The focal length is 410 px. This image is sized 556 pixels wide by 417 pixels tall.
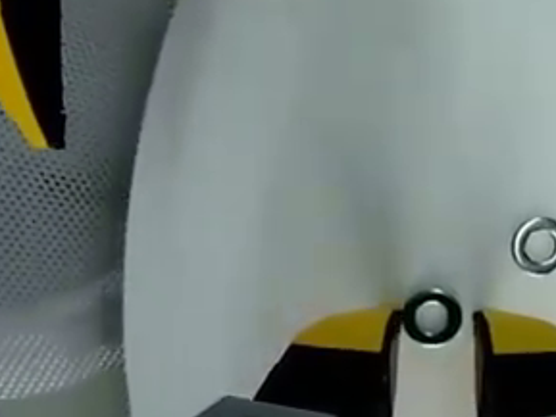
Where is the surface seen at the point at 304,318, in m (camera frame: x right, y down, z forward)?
(0.007, 0.036, 0.133)

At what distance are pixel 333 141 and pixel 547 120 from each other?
0.232 ft

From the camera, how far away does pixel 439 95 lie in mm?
119

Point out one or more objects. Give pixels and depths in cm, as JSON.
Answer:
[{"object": "washer", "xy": [429, 319], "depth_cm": 11.8}]

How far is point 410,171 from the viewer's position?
0.12 meters

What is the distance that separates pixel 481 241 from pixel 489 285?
0.048ft

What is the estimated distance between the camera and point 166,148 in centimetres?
15.4

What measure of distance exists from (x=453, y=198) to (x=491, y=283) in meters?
0.03

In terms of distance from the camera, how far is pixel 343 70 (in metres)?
0.13

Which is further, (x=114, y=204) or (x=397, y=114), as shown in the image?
(x=114, y=204)

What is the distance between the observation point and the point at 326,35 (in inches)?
5.25

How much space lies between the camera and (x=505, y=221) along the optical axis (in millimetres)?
111

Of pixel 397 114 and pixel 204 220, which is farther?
pixel 204 220

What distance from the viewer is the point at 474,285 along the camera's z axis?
0.11 meters

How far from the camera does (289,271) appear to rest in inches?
5.30

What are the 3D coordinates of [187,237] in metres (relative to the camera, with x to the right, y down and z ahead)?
(-0.034, 0.011, 0.149)

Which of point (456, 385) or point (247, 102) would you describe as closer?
point (456, 385)

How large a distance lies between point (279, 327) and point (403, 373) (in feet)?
0.14
